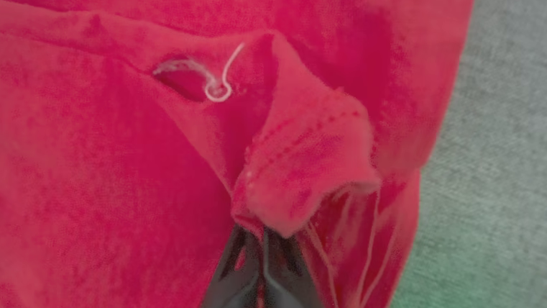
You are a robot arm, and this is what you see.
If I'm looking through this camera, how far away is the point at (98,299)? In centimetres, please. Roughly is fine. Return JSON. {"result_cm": 11}
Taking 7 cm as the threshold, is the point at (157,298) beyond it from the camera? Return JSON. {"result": true}
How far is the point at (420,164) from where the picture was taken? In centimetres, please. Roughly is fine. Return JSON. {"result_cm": 10}
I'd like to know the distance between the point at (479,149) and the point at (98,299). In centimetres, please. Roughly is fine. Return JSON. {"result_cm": 12}
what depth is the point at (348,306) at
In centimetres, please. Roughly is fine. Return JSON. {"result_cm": 10}
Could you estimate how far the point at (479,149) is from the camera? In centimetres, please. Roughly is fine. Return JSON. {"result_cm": 11}
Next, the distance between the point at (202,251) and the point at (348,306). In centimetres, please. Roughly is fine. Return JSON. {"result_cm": 4}
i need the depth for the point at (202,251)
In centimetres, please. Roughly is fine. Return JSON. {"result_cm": 10}
